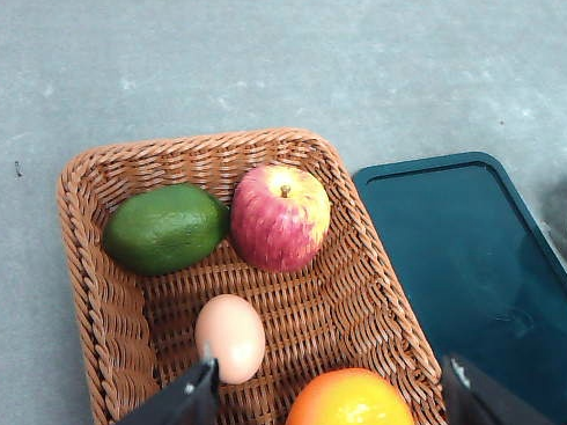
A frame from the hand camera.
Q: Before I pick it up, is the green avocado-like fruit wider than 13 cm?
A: No
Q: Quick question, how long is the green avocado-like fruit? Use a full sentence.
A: Measured end to end, the green avocado-like fruit is approximately 8.5 cm.
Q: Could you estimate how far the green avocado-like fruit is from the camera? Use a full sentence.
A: The scene depth at the green avocado-like fruit is 34.5 cm.
